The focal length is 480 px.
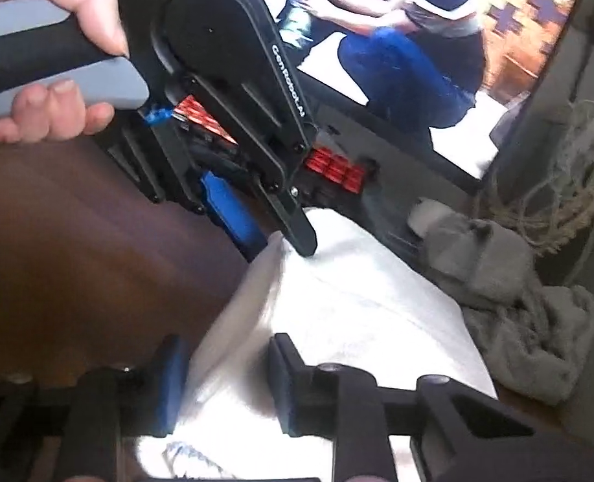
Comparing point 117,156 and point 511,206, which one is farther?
point 511,206

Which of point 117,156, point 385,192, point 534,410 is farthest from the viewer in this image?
point 385,192

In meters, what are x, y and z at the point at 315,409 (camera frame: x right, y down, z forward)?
(0.005, 0.036, 0.099)

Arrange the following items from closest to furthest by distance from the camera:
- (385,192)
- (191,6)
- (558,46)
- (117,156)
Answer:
(191,6)
(117,156)
(558,46)
(385,192)

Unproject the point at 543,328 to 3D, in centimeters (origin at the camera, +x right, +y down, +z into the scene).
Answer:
(21.4, 7.5, 37.1)

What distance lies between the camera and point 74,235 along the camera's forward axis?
0.719 ft

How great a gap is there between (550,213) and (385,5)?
0.907 ft

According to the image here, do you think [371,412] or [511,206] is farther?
[511,206]

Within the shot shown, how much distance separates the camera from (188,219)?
0.995 feet

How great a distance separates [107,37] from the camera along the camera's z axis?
0.522 feet

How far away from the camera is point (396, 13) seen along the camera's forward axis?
450mm

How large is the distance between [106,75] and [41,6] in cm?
3.8

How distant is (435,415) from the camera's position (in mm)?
81

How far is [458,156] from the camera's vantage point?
0.482 meters

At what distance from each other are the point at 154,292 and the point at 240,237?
49mm

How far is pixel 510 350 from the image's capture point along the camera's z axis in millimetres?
337

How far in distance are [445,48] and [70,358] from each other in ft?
1.473

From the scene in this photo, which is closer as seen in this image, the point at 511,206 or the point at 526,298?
the point at 526,298

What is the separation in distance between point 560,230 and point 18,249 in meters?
0.482

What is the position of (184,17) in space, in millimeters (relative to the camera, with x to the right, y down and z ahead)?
(-42, -87, 170)

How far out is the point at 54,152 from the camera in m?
0.280

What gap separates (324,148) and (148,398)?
0.418 m

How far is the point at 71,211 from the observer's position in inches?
9.27
